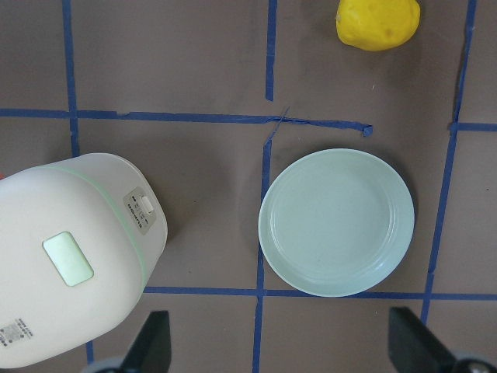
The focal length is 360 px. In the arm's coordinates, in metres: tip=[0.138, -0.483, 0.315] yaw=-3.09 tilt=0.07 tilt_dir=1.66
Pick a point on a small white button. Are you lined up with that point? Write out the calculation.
Small white button: at (145, 204)
Going straight down, the gripper lands at: (259, 190)
Error right in the picture ≈ -0.127 m
Error up in the picture ≈ 0.002 m
Picture right, in the arm's axes = (cos(yaw), sin(yaw)) = (cos(-3.09), sin(-3.09)) = (-0.999, -0.052)
Picture up, in the arm's axes = (-sin(yaw), cos(yaw)) = (0.052, -0.999)
Move = error right * picture right + error up * picture up = -0.127 * (-0.999, -0.052) + 0.002 * (0.052, -0.999) = (0.127, 0.005) m
Goal = tip + move = (0.138, -0.483) + (0.127, 0.005) = (0.265, -0.478) m
Length of the move = sqrt(0.127^2 + 0.005^2) = 0.127 m
Lined up (within 0.02 m)? 0.127 >= 0.02, so no
